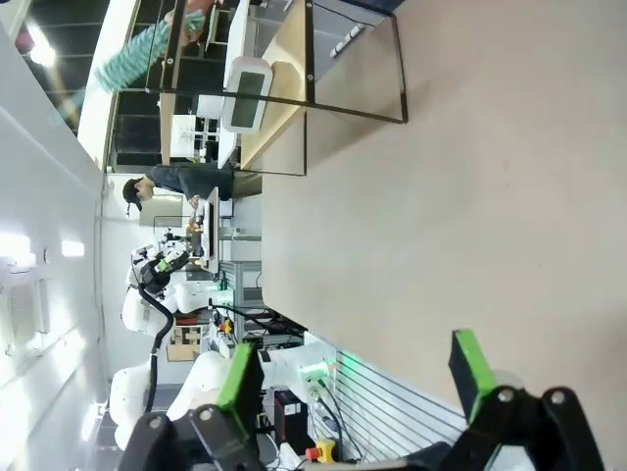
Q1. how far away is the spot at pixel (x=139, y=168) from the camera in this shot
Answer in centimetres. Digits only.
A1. 563

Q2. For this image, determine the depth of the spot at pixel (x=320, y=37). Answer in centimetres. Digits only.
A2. 212

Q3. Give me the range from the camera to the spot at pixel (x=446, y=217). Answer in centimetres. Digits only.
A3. 42

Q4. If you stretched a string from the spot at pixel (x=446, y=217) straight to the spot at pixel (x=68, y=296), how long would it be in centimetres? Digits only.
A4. 476

